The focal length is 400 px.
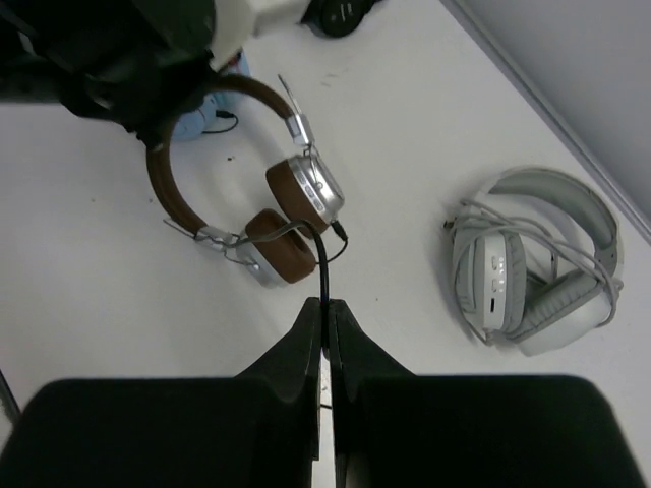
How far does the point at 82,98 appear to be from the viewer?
19.4 cm

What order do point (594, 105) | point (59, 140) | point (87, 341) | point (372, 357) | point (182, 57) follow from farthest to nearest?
point (594, 105) → point (59, 140) → point (87, 341) → point (182, 57) → point (372, 357)

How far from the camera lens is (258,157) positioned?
48.4cm

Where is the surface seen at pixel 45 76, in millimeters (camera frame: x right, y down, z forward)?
(-126, -76, 173)

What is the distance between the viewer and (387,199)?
1.597 ft

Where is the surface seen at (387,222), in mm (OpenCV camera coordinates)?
(64, -32, 479)

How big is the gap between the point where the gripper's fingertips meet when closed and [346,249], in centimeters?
31.6

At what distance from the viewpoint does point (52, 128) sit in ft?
1.527

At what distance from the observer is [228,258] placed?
0.443 m

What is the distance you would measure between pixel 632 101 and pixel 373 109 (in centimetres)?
31.7

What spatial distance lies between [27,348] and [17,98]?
1.060 feet

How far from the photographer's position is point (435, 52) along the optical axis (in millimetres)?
558

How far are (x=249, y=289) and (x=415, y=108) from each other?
12.51 inches

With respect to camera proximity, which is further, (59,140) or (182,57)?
(59,140)

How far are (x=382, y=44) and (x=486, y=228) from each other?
1.037 feet

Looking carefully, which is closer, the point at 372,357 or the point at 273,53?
the point at 372,357

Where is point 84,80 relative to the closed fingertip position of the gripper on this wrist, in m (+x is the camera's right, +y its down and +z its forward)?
(-0.101, -0.092, 0.017)

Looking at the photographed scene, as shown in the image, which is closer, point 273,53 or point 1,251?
point 1,251

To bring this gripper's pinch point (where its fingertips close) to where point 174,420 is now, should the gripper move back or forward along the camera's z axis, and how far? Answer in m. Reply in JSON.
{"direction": "back", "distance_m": 0.117}

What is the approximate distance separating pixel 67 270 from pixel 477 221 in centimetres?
43.8

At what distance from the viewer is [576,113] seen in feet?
1.819

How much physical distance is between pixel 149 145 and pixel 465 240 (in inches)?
11.98

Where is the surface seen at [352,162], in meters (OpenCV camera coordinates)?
(0.024, -0.108, 0.496)

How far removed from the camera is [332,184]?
340 millimetres

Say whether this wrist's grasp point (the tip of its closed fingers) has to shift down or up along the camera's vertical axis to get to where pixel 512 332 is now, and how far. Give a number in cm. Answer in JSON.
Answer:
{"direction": "down", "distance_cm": 6.3}

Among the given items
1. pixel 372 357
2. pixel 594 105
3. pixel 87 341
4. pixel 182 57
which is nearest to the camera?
pixel 372 357

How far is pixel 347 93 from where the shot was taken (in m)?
0.523
